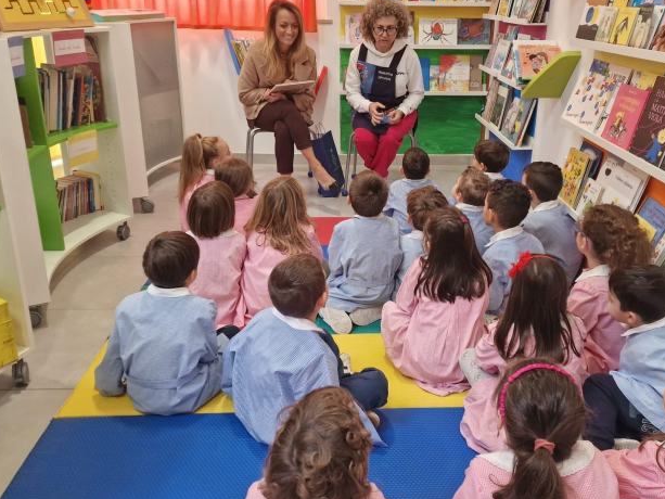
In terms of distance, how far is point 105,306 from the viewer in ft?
10.6

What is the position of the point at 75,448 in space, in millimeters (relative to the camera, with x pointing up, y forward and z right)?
(-638, 2177, -821)

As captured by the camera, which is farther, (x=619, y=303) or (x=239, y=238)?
(x=239, y=238)

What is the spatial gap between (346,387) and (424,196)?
3.94ft

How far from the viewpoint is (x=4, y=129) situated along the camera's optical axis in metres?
2.77

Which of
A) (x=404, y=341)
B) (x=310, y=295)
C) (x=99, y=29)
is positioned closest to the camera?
(x=310, y=295)

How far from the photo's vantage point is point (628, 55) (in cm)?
291

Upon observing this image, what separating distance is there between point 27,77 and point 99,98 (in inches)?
29.5

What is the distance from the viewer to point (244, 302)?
9.60 feet

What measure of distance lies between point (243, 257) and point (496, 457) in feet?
5.38

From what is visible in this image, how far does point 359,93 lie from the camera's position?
4.68 metres

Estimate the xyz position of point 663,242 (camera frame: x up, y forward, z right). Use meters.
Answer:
(0.03, 2.62, 1.35)

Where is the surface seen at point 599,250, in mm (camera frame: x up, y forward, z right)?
(-2, 2430, 1001)

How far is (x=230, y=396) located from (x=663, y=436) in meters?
1.44

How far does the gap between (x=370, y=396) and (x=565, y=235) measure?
147 cm

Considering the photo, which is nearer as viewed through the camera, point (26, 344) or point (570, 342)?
point (570, 342)

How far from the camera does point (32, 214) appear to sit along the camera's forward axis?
2.93 m

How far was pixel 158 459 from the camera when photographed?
2.11 m

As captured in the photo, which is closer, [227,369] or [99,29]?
[227,369]

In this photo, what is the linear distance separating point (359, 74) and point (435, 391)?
2.84 m

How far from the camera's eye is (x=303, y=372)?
1.99m

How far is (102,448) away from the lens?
217cm

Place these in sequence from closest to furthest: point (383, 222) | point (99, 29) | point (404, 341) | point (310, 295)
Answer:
point (310, 295) → point (404, 341) → point (383, 222) → point (99, 29)
